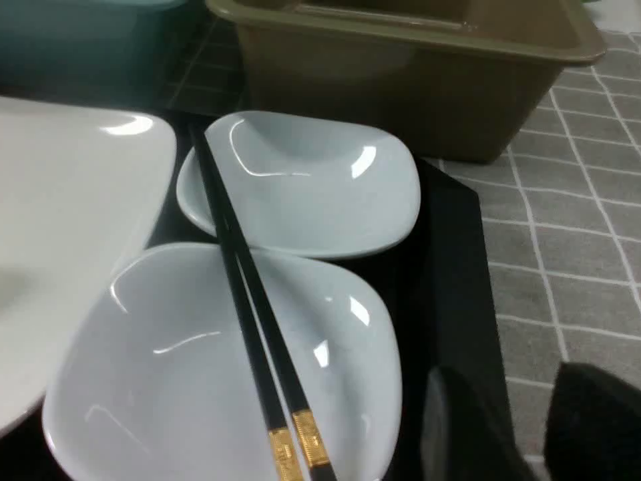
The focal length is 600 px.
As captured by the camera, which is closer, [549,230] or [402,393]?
[402,393]

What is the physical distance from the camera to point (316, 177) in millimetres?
365

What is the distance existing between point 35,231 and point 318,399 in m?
0.169

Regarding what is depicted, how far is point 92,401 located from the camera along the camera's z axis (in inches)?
8.74

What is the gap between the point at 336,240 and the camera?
1.058 ft

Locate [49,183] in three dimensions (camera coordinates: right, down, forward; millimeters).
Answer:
(-150, -32, 330)

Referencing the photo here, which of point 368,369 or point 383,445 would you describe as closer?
point 383,445

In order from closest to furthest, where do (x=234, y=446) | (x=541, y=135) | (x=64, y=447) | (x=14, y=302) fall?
(x=64, y=447), (x=234, y=446), (x=14, y=302), (x=541, y=135)

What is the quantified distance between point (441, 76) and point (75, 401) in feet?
0.860

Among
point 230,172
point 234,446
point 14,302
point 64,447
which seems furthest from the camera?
point 230,172

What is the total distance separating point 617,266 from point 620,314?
0.038 meters

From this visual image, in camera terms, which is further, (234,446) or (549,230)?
(549,230)

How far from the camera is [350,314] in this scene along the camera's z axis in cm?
25.9

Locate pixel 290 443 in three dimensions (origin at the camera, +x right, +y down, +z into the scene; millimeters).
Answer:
(-10, 67, 199)

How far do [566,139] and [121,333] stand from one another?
13.71 inches

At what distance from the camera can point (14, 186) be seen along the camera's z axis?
32.8cm

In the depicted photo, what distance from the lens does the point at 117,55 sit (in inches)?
14.75

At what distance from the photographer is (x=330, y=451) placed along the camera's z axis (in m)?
0.232

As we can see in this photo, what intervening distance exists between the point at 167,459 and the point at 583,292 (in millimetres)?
230

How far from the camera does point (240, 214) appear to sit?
12.95 inches

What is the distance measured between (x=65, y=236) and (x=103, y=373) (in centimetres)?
9.7

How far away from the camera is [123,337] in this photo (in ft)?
0.814

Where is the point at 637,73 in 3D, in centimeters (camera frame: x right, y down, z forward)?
(27.6, -14.5, 54.6)
